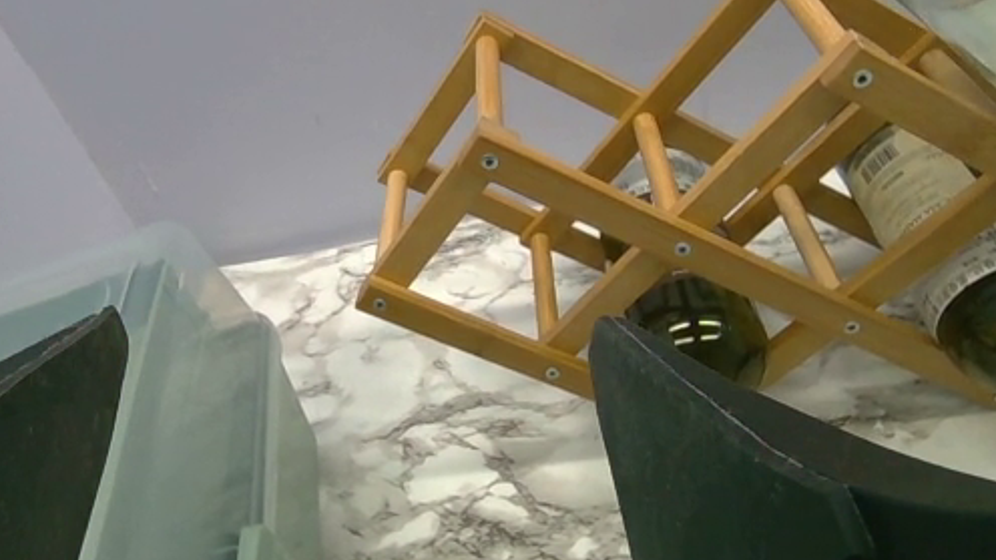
**Question:** Should a rope on the wine rack seen at (x=882, y=73) be pulled rightwards to centre it in the frame?
**Answer:** no

**Question:** Which image half, right or left, should the arm drop a lid in so it is on the other side from the bottle seen at (x=972, y=300)?
**Answer:** left

**Question:** Turn this photo upside down. Is the gripper then to the left or right of the bottle seen at (x=972, y=300)?
**Answer:** right

